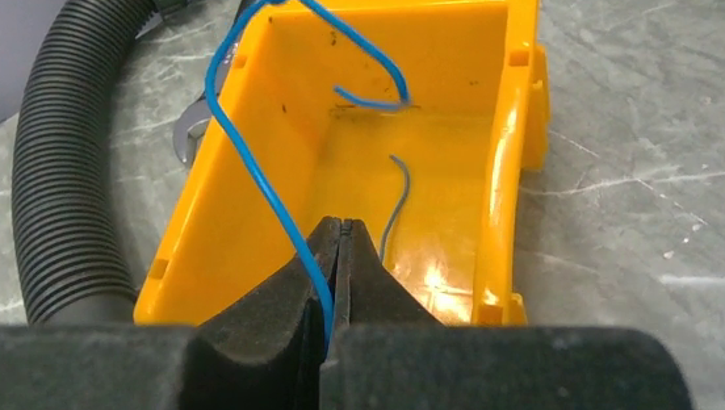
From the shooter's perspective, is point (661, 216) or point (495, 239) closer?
point (495, 239)

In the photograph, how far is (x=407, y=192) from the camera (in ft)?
0.879

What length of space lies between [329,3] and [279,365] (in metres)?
0.204

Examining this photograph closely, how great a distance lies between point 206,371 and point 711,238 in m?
0.234

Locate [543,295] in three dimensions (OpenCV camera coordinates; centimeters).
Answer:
(7.3, 3.6, 23.3)

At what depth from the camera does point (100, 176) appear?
311 millimetres

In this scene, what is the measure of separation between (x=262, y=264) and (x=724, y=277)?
0.180 meters

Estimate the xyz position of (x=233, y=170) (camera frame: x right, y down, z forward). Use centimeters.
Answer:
(-5.0, -1.4, 22.1)

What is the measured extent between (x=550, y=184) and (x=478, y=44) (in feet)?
0.238

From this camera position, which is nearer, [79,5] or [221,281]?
[221,281]

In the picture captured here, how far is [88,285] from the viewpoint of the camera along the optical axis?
0.832 ft

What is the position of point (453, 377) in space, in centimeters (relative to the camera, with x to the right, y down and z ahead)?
(0.5, 1.0, 3.2)

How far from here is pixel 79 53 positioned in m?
0.337

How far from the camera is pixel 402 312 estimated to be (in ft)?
0.286

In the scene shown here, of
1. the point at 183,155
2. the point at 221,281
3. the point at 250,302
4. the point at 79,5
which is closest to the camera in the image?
the point at 250,302

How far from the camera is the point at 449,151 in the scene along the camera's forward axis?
0.269 metres

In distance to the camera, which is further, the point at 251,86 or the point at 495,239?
the point at 251,86

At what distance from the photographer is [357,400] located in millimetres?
32

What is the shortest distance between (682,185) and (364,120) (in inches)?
5.79

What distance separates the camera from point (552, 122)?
0.860ft

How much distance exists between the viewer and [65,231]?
0.891ft

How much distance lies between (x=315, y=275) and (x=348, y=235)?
0.027 meters

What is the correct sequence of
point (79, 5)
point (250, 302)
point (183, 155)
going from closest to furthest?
point (250, 302)
point (183, 155)
point (79, 5)
